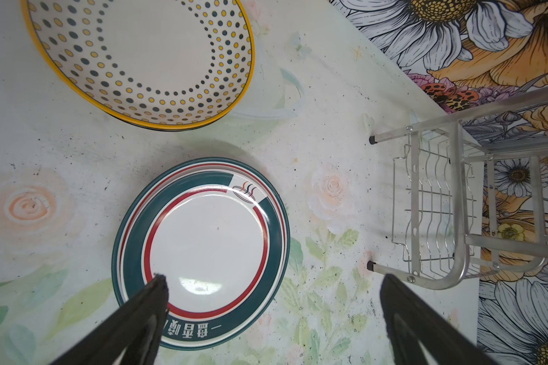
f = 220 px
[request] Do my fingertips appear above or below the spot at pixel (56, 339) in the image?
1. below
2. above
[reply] 2
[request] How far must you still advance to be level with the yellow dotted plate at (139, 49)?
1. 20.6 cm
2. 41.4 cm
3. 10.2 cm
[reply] 1
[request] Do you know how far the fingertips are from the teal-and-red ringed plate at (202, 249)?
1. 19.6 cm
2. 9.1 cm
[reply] 1
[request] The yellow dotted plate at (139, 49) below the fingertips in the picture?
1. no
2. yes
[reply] 1
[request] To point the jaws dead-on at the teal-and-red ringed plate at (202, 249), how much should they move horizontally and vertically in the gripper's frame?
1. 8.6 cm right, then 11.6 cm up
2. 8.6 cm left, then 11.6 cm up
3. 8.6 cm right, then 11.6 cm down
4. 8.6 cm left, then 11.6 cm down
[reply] 4
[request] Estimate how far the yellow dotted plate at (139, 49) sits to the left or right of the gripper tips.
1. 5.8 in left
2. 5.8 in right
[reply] 1
